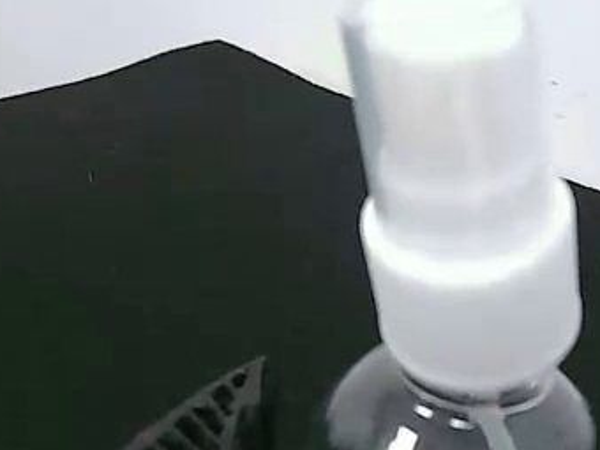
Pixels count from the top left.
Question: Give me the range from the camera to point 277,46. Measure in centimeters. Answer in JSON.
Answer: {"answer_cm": 48.2}

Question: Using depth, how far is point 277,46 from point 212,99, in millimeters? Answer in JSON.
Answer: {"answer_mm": 98}

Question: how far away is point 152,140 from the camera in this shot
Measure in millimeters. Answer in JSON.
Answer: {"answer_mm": 366}

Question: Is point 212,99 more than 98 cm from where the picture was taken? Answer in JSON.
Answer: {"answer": false}

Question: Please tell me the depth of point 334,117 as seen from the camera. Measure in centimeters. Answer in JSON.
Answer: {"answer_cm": 39.0}

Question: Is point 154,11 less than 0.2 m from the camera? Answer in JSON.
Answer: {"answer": false}

